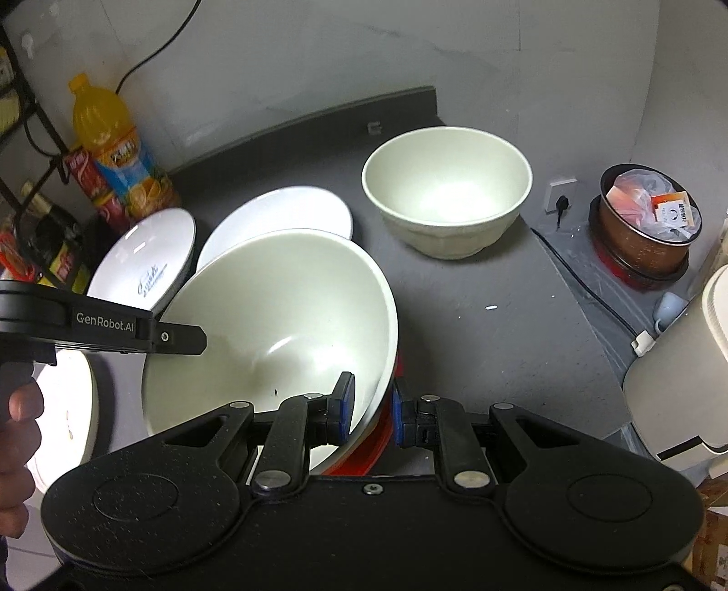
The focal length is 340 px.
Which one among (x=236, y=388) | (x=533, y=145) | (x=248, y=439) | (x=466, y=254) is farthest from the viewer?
(x=533, y=145)

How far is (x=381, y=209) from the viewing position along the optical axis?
238mm

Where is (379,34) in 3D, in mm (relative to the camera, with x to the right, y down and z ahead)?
(11, -347, 332)

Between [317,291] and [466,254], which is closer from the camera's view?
[317,291]

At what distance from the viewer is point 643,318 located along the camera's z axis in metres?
0.421

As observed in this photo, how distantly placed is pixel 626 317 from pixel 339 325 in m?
0.499

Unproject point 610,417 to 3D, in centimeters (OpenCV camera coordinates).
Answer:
(16.6, 7.9, 17.9)

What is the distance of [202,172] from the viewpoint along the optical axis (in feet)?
1.409

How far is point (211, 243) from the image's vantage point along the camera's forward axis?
321 mm

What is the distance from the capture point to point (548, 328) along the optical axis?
0.229 metres

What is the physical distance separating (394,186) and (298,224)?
0.106m

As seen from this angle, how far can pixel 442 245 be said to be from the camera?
249 mm

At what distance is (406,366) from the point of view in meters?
0.241

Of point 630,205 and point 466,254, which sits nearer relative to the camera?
point 466,254

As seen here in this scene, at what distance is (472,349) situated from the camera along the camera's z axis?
0.767 ft

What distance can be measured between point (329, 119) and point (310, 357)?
0.359 meters

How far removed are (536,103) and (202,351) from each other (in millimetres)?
583

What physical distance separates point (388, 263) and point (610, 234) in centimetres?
41.3

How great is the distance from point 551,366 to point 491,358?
46mm

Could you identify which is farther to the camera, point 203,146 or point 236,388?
point 203,146

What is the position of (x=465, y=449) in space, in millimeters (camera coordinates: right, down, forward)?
(21, 32, 67)

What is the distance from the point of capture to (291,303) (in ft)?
0.660

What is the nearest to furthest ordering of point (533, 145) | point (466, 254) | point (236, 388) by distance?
1. point (236, 388)
2. point (466, 254)
3. point (533, 145)
